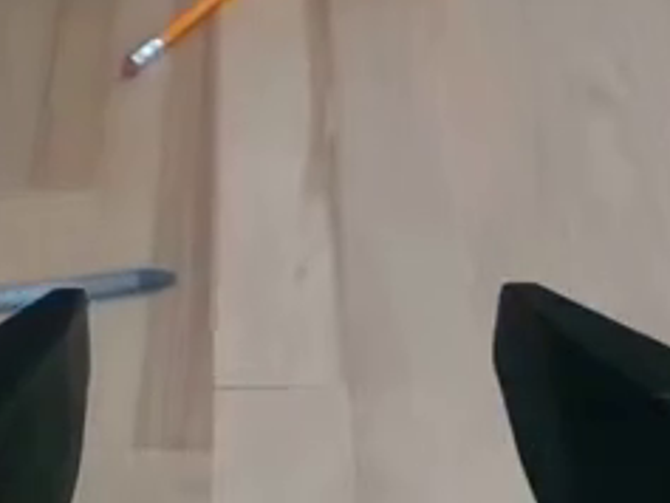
### Estimate depth: the spot at x=196, y=199.
Options: 13.8 in | 6.9 in | 1.7 in | 3.4 in
13.8 in

### How far is the spot at x=312, y=230 from where the picture was taken?
Options: 13.7 in | 7.9 in
13.7 in

### So how far away from us is the spot at x=244, y=199 in this picture?
Options: 19.5 in | 7.0 in | 13.9 in | 9.9 in
13.9 in

### Distance of the spot at x=351, y=300 relative to the spot at x=343, y=343?
Options: 0.6 in | 1.1 in
0.6 in

